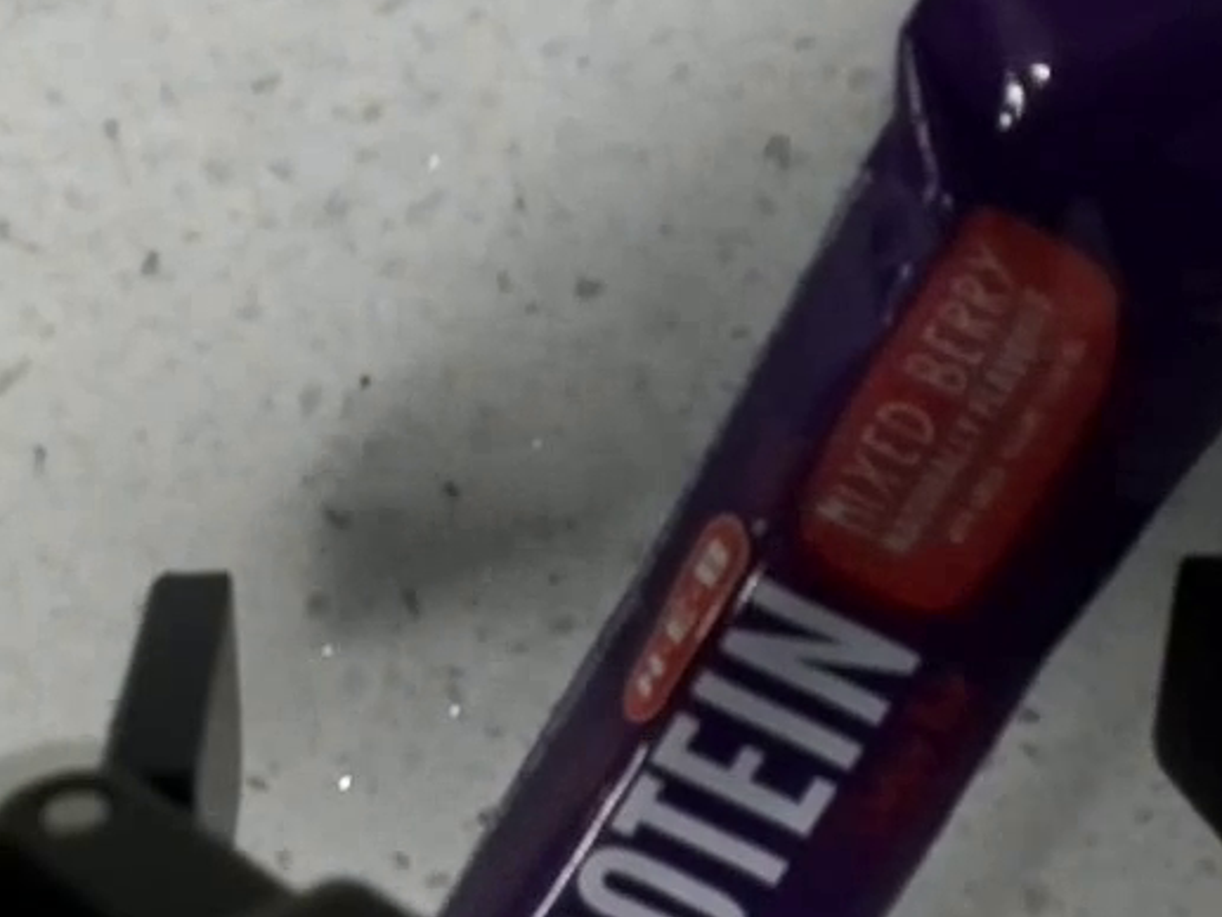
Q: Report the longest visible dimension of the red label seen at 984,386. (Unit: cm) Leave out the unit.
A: 3.6
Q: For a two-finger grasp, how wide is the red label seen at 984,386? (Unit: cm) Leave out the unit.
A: 1.9
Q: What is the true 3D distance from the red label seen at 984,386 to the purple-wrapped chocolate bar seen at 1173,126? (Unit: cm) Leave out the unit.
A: 2.7
